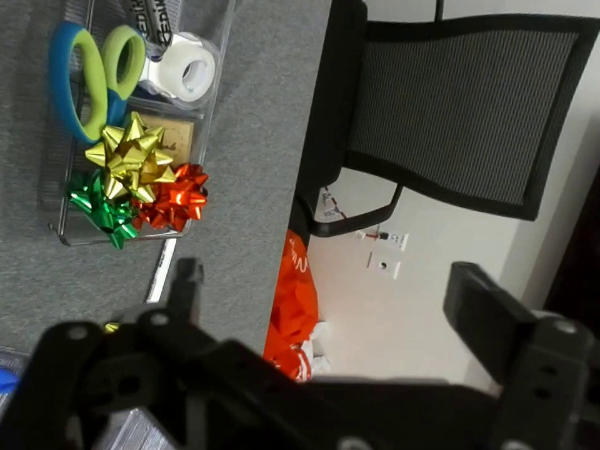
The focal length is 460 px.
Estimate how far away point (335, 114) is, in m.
1.175
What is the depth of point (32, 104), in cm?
33.9
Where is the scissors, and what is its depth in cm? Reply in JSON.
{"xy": [111, 75], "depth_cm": 29.6}
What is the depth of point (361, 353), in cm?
203.1
